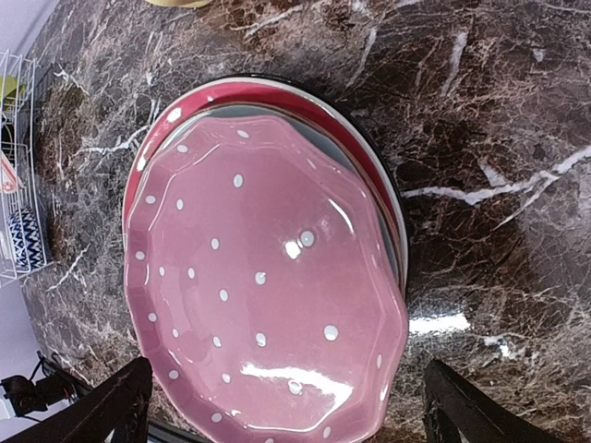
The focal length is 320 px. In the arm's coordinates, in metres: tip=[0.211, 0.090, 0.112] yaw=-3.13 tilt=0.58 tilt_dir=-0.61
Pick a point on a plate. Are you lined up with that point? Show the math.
Plate: at (265, 300)
Where the gripper would land: (336, 329)
Offset right in the image ≈ -0.040 m
Offset up in the image ≈ 0.005 m
Image right, in the arm's axes = (cos(yaw), sin(yaw)) = (cos(-3.13), sin(-3.13)) = (-1.000, -0.012)
Image up, in the arm's axes = (-sin(yaw), cos(yaw)) = (0.012, -1.000)
Move = offset right × image right + offset up × image up = -0.040 × (-1.000, -0.012) + 0.005 × (0.012, -1.000) = (0.040, -0.005) m
Goal = tip + move = (0.211, 0.090) + (0.040, -0.005) = (0.251, 0.085) m
Length of the move = √(0.040² + (-0.005)²) = 0.040 m
Lined up (within 0.02 m)? 0.040 ≥ 0.02, so no
